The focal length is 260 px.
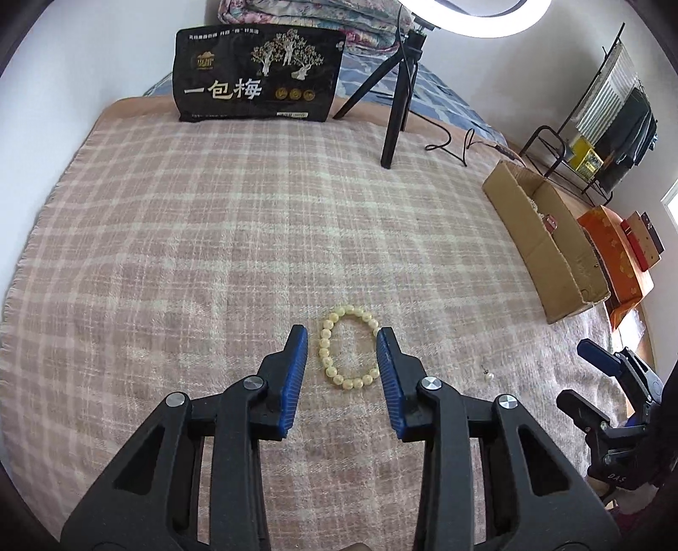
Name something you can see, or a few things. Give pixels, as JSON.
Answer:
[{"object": "cream bead bracelet", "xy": [348, 348]}]

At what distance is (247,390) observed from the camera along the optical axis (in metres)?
0.071

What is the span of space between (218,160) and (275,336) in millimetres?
211

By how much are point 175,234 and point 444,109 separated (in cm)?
74.3

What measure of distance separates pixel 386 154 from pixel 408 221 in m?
0.114

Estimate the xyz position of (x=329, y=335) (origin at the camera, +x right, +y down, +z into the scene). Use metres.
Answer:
(-0.008, 0.051, 0.190)

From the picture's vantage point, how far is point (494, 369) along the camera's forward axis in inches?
8.16

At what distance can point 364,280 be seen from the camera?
0.738ft

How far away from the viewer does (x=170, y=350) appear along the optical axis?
15.2 centimetres

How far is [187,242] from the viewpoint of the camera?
19.8 centimetres

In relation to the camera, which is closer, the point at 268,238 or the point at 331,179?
the point at 268,238

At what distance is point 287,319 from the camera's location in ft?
0.622

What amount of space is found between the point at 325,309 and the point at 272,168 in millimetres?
171

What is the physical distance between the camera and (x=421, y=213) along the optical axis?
29.3 cm

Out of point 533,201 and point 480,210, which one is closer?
point 480,210

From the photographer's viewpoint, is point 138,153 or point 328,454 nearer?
point 328,454

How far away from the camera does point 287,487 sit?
12.6 centimetres

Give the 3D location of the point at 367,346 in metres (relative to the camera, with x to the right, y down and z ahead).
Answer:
(0.021, 0.061, 0.195)
